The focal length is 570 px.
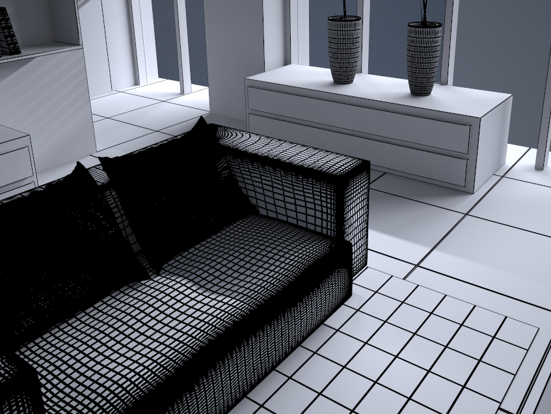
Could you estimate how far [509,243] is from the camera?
273 centimetres

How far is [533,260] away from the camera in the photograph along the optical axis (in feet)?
8.52

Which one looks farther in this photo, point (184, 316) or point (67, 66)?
point (67, 66)

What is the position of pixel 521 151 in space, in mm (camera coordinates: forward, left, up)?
(3798, -1647, 370)

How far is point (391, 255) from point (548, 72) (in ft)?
5.17

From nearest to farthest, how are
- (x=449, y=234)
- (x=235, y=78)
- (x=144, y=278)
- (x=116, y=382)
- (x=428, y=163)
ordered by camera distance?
(x=116, y=382) < (x=144, y=278) < (x=449, y=234) < (x=428, y=163) < (x=235, y=78)

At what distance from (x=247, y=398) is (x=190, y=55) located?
365 inches

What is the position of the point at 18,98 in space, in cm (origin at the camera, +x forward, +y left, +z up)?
(341, 154, 65)

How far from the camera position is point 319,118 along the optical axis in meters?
3.66

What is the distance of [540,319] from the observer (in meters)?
2.23

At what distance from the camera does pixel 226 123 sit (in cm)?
449

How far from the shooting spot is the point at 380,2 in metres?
13.6

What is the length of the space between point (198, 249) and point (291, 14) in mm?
2642

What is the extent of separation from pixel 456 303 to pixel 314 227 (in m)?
0.64

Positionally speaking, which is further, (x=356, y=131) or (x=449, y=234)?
(x=356, y=131)

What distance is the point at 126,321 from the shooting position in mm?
1791

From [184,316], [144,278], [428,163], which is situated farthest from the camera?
[428,163]

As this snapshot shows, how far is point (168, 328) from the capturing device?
1.75 m

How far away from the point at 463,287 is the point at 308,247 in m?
0.75

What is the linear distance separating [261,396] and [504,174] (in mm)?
2250

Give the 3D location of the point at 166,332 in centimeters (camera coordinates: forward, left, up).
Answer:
(174, 32, -36)

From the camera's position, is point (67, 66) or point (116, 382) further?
point (67, 66)

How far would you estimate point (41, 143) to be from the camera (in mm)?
3618
